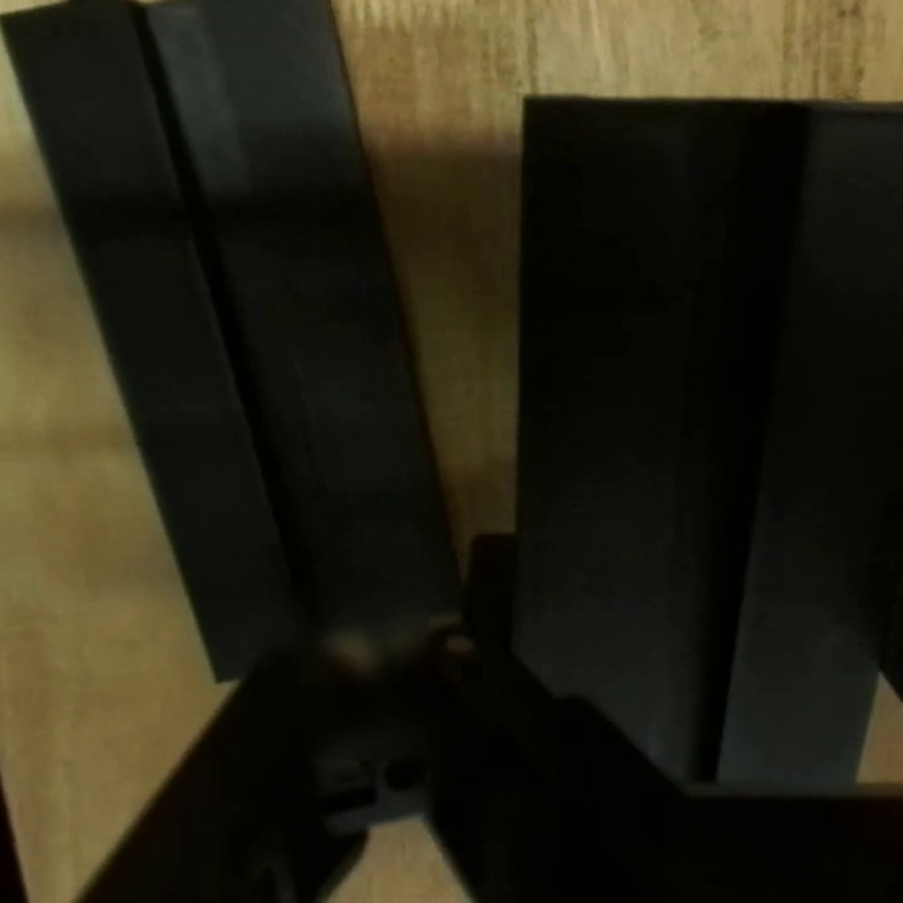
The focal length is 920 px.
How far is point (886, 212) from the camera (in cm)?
12.4
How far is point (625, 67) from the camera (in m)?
0.203
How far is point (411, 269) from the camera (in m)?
0.213
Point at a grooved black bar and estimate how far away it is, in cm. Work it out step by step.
Location: (73, 42)
Endpoints: (108, 349), (214, 316)
Size in the image = √((214 − 108)² + (349 − 316)²) = 111 px
Physical size ≈ 2.4 cm
Distance from the camera = focal length × physical size / size in the image = 920 × 2.4 / 111 = 19.9 cm
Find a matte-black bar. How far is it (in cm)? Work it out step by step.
Location: (267, 117)
Endpoints: (236, 328), (397, 289)
Size in the image = √((397 − 236)² + (328 − 289)²) = 166 px
Physical size ≈ 3.7 cm
Distance from the camera = focal length × physical size / size in the image = 920 × 3.7 / 166 = 20.5 cm
